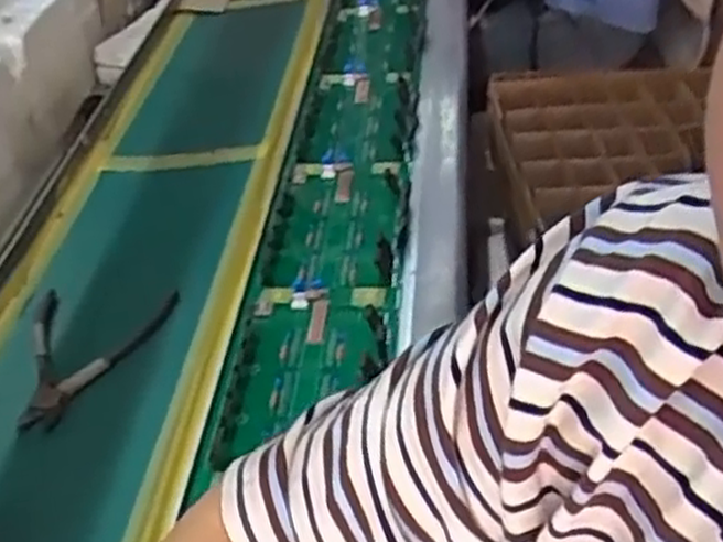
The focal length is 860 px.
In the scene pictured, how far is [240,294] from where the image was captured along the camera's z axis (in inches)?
25.88

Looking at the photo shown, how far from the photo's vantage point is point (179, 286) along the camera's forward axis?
675mm

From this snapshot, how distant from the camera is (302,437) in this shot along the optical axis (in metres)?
0.371

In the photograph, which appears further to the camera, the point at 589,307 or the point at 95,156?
the point at 95,156

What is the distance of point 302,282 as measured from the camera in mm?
672

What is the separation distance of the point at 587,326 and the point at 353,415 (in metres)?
0.121

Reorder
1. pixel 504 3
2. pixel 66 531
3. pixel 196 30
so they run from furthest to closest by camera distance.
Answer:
1. pixel 504 3
2. pixel 196 30
3. pixel 66 531

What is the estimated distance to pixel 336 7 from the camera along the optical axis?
3.494 feet

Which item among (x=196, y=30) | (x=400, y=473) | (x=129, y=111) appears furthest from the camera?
(x=196, y=30)

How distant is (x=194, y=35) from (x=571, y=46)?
0.661 meters

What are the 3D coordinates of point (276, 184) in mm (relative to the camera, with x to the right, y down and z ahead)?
(-76, -77, 765)

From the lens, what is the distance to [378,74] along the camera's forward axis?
935 millimetres

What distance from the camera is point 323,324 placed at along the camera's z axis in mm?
640

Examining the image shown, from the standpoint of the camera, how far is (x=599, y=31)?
4.624 ft

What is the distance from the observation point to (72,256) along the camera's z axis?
2.366 ft

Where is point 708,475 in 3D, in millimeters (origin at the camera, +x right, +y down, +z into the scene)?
(97, 57, 243)

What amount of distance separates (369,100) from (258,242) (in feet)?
0.870

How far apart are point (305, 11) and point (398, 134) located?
0.311 meters

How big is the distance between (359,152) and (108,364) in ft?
1.060

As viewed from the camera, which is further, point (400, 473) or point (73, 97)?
point (73, 97)

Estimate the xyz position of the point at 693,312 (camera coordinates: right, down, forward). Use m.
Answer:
(0.093, 0.012, 0.243)

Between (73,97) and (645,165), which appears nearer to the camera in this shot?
(645,165)
